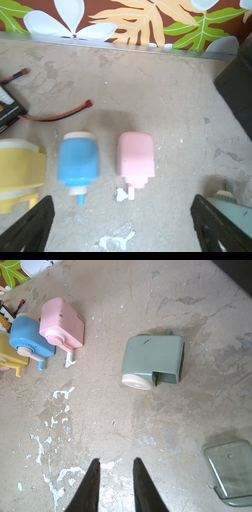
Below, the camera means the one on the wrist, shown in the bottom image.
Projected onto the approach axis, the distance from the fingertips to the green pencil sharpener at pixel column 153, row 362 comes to 0.12 m.
